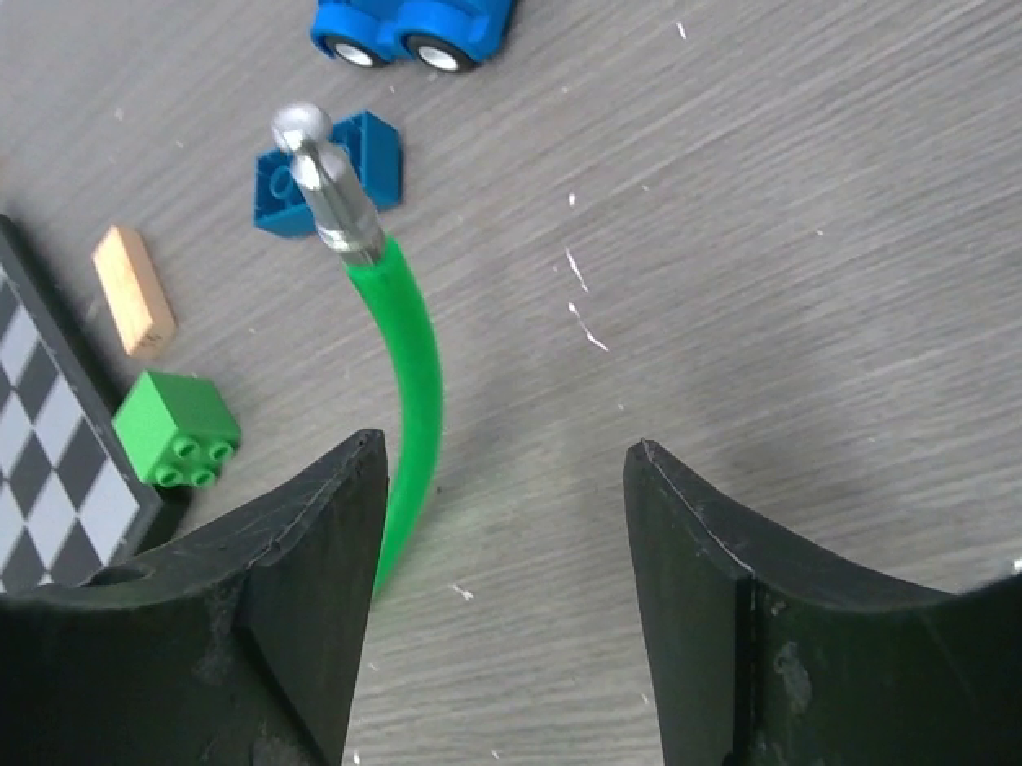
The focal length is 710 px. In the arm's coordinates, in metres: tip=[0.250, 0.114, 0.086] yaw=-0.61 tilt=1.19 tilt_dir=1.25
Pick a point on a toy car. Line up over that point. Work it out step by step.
Toy car: pixel (383, 23)
Where the gripper would land: (651, 478)
Offset right in the picture: about -0.091 m
Offset up in the picture: about 0.176 m
Picture right, in the arm's axes = (cos(yaw), sin(yaw)) = (cos(-0.61), sin(-0.61)) = (0.820, -0.573)
Picture up, in the arm's axes = (-sin(yaw), cos(yaw)) = (0.573, 0.820)
Move = offset right * picture right + offset up * picture up = -0.091 * (0.820, -0.573) + 0.176 * (0.573, 0.820) = (0.026, 0.196) m
New position = tip + move = (0.250, 0.114) + (0.026, 0.196) = (0.276, 0.310) m
Length of the move = sqrt(0.026^2 + 0.196^2) = 0.198 m
Lined up already (within 0.02 m)? 0.198 >= 0.02, so no
